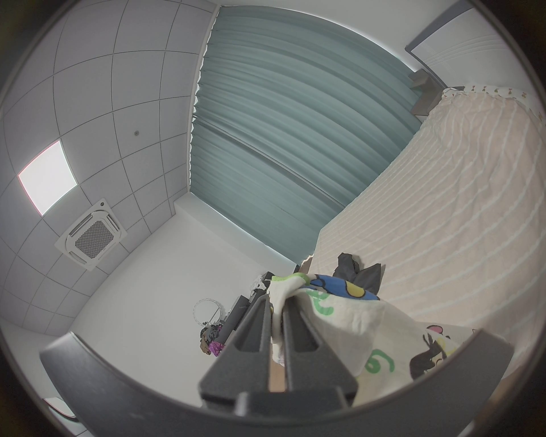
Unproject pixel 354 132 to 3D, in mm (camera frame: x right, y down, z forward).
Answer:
(838, -884, 1257)

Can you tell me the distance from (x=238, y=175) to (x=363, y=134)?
178.1 centimetres

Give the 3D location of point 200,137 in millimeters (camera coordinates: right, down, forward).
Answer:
(-1153, -1306, 2045)

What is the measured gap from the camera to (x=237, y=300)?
231.7 cm

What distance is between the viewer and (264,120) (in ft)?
5.11

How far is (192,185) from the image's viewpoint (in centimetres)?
289.9

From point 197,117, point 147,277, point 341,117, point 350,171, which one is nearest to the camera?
point 341,117

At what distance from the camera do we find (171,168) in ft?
7.23

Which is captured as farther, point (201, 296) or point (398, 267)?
point (201, 296)

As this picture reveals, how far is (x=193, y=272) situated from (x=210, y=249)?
57.9cm

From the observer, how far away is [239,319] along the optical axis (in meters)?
2.03

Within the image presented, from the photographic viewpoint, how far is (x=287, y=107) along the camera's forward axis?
4.513 ft

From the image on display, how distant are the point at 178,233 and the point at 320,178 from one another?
2.93 meters

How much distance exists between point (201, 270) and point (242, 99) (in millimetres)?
2864

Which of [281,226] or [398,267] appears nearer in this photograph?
[398,267]

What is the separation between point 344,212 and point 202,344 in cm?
270.1

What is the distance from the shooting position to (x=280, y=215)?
2392mm

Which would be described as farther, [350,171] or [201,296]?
[201,296]

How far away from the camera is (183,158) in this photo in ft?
7.62

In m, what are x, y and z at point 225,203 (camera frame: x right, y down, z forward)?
(-0.922, -0.285, 2.783)

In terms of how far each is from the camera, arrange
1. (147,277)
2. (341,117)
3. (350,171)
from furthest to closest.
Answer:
(147,277) → (350,171) → (341,117)

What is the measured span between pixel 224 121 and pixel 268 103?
0.69 m

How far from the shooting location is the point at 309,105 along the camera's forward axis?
127.3cm
